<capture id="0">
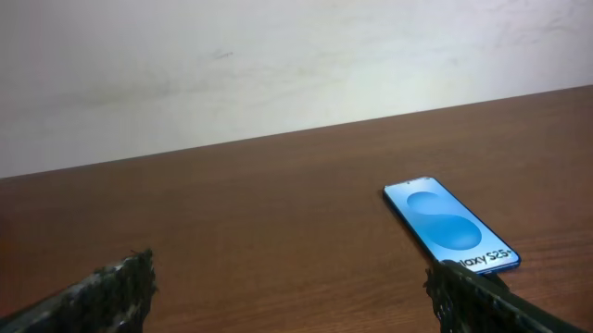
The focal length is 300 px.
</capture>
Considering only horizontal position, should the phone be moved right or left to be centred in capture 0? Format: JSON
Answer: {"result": "left"}
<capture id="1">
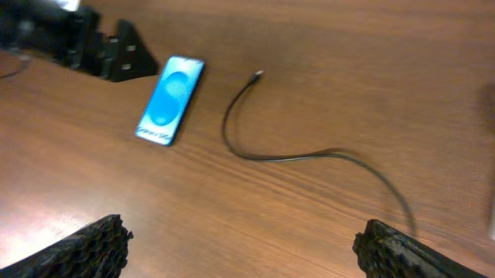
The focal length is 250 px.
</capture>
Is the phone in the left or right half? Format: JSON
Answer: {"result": "left"}
